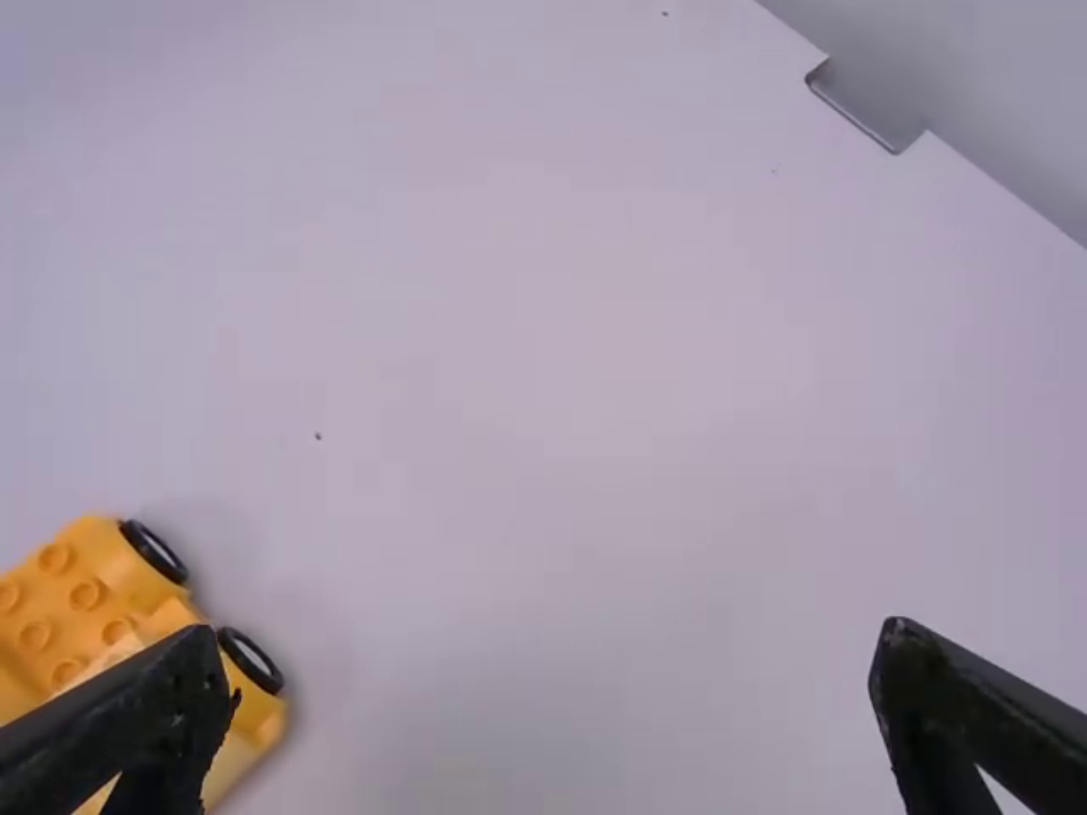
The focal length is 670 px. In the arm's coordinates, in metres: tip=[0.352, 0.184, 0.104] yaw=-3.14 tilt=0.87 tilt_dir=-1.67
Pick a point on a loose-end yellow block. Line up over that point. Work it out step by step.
Loose-end yellow block: pixel (99, 593)
Where the gripper would land: (503, 686)
Error right in the image ~ -0.121 m
Error up in the image ~ 0.024 m
Image right, in the arm's axes = (cos(yaw), sin(yaw)) = (cos(-3.14), sin(-3.14)) = (-1.000, -0.002)
Image up, in the arm's axes = (-sin(yaw), cos(yaw)) = (0.002, -1.000)
Move = error right * image right + error up * image up = -0.121 * (-1.000, -0.002) + 0.024 * (0.002, -1.000) = (0.121, -0.024) m
New position = tip + move = (0.352, 0.184) + (0.121, -0.024) = (0.473, 0.160) m
Length of the move = sqrt(0.121**2 + (-0.024)**2) = 0.123 m
Lined up already (within 0.02 m)? 0.123 >= 0.02, so no
